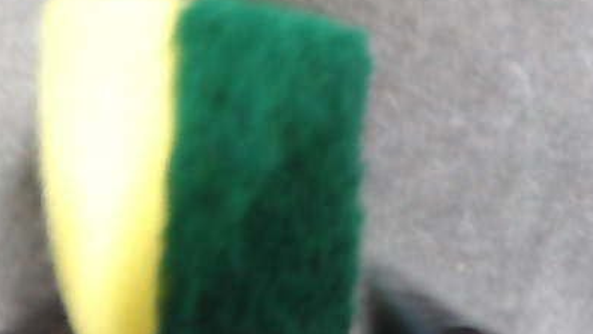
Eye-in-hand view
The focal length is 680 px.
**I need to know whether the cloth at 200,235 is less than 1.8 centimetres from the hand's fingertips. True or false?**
false

